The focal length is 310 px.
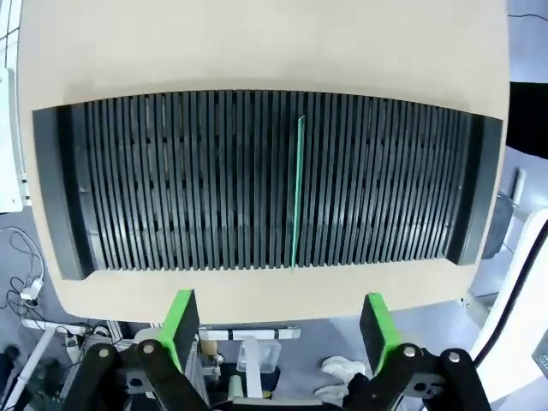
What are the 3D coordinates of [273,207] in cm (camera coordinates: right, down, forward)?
(0.0, -0.6, 29.5)

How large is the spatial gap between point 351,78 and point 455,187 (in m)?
0.171

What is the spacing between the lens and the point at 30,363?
3.460 feet

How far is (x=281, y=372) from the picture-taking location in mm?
1671

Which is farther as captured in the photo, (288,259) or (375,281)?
(375,281)

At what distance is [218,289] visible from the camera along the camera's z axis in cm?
34.3

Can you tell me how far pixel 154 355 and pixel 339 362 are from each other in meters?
1.818

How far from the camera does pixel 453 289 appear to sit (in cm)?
39.5

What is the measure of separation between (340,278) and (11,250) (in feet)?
5.558

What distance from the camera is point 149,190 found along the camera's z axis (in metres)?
0.274

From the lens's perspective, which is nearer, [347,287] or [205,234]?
[205,234]

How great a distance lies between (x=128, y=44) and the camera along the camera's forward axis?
0.242 metres

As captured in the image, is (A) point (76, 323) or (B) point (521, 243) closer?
(B) point (521, 243)

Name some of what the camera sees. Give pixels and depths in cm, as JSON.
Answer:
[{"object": "BCB", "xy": [296, 192], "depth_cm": 29.2}]

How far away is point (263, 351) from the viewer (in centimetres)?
152.3

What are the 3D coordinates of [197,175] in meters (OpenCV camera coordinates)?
(-0.070, -0.036, 0.274)

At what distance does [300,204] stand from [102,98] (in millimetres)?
227

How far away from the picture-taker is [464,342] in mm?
1784
